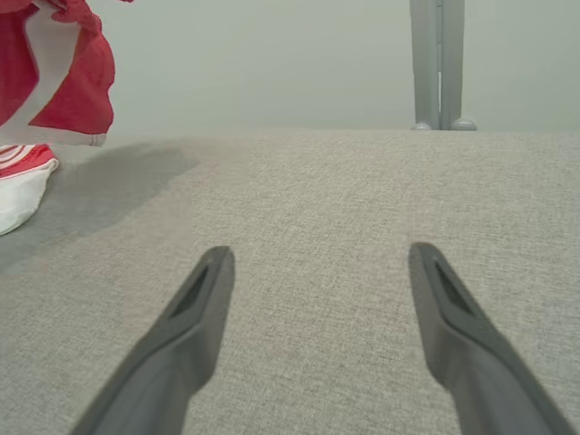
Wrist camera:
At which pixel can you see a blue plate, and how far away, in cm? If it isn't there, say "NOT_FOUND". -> NOT_FOUND
Distance of the grey metal post at pixel (438, 11) relative to point (215, 88)? If it isn't there, say "NOT_FOUND". -> 41.9 cm
